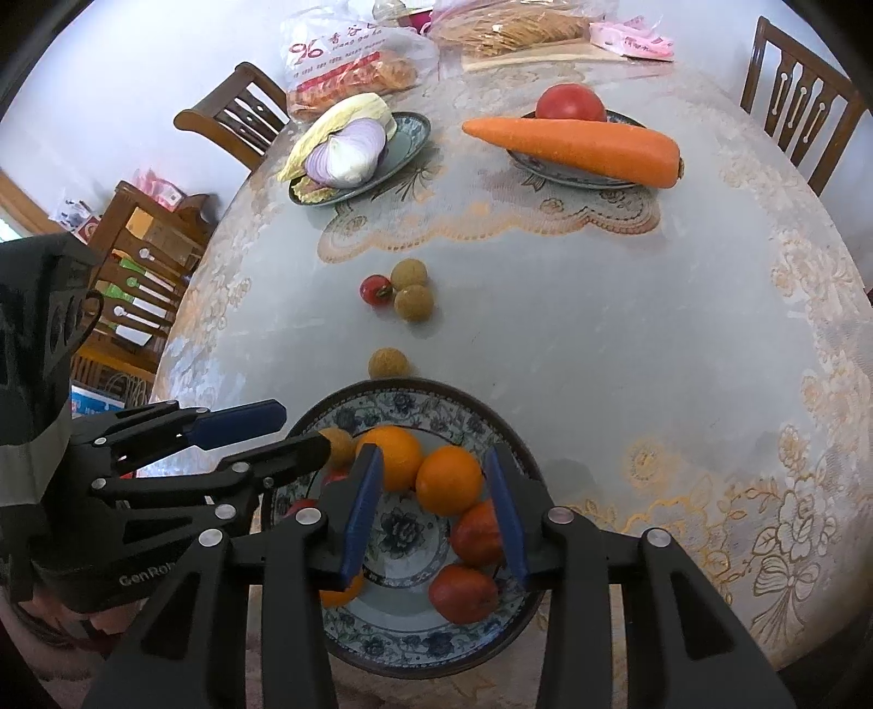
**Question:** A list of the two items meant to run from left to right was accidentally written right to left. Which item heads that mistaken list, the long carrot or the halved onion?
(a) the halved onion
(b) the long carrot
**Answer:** b

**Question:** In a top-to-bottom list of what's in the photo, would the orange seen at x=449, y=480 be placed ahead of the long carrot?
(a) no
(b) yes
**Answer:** a

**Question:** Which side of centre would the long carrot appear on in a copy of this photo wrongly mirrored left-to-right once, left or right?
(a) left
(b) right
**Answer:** a

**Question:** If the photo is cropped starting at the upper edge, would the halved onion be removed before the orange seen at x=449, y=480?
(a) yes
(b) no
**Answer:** a

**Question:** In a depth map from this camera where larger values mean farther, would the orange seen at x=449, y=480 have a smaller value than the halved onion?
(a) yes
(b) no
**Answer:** a

